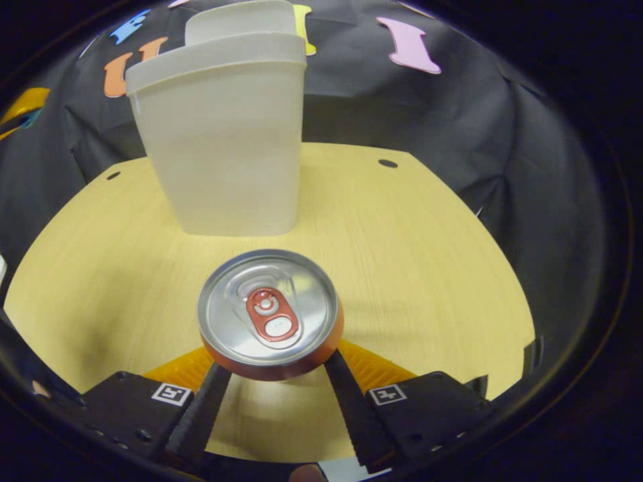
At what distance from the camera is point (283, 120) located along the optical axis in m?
0.175

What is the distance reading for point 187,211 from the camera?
0.238 meters

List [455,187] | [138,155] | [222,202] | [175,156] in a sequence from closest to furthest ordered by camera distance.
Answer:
1. [175,156]
2. [222,202]
3. [138,155]
4. [455,187]

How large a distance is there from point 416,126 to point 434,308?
63.5 cm

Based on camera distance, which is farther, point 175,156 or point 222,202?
point 222,202

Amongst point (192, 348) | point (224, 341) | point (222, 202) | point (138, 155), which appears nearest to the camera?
point (224, 341)

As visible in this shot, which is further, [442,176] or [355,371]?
[442,176]

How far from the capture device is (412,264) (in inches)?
10.30

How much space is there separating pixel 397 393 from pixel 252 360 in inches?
2.48

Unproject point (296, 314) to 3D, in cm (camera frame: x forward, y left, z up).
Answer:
(9.3, 1.0, -3.7)

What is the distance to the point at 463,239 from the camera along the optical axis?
0.314 metres

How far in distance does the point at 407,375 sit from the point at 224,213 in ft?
0.844

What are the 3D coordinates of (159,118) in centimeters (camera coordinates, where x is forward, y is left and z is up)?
(14.2, 14.8, 14.8)

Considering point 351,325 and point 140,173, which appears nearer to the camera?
point 351,325

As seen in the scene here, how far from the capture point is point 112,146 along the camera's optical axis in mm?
464

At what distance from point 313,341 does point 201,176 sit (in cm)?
21.8

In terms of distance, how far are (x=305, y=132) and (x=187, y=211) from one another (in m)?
0.496

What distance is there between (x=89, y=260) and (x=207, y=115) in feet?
1.031

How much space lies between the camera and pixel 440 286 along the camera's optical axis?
0.238m

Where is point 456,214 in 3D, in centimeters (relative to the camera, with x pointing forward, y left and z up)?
(37.2, -26.9, 6.5)

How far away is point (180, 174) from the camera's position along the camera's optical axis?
0.199 metres

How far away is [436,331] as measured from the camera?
0.193 meters

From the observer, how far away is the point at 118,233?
25.1 centimetres
